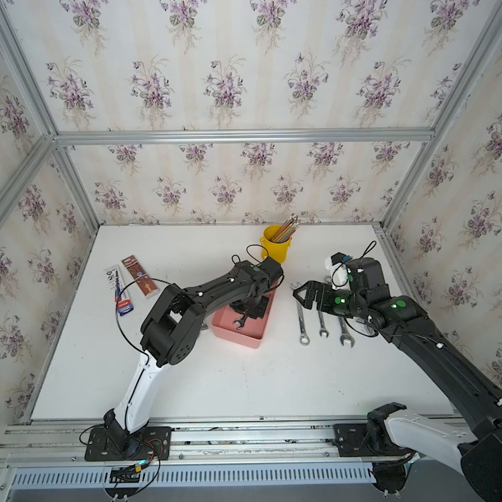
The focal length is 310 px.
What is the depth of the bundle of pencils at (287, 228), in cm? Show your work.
Edge pixels: (278, 243), (296, 214)
Real size ≈ 11.3 cm
Size in the image = √((296 - 278)² + (243 - 214)²) = 34 px
Distance = focal length · real size / size in the image = 310 · 11.3 / 34 = 103.0 cm
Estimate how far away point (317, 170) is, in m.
1.098
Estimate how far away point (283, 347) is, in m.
0.918
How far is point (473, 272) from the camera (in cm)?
86.1
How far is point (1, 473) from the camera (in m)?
0.711
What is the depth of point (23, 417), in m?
0.820
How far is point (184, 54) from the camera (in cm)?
81.9
